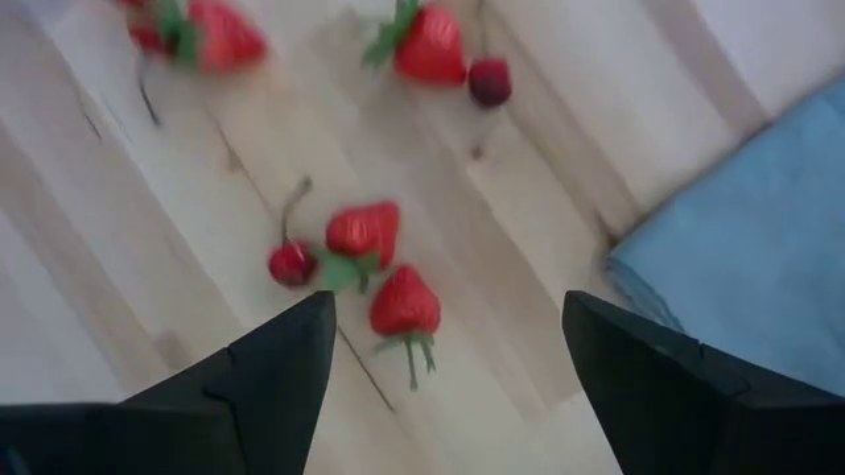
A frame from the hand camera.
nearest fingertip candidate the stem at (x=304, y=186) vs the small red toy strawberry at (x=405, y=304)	the small red toy strawberry
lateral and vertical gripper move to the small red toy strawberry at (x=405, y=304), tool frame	left 0.016 m, down 0.036 m
